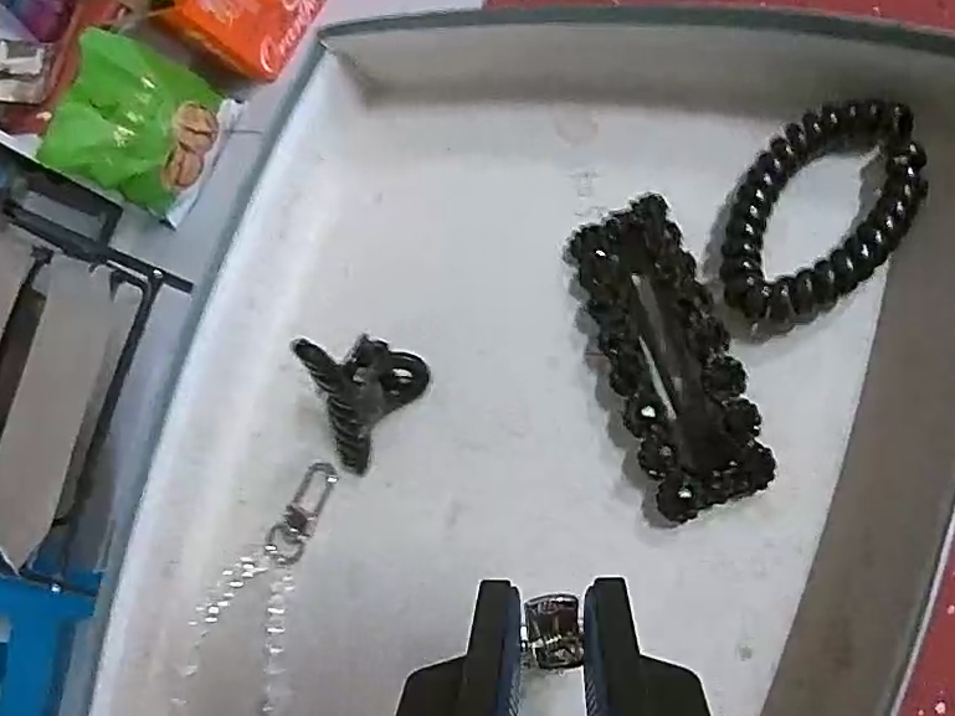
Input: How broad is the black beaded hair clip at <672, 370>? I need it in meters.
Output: 0.029 meters
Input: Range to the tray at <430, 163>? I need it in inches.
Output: 9.0 inches
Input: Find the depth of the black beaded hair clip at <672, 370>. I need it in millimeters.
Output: 170 millimeters
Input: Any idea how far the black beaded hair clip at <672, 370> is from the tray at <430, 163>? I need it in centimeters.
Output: 11.1 centimeters
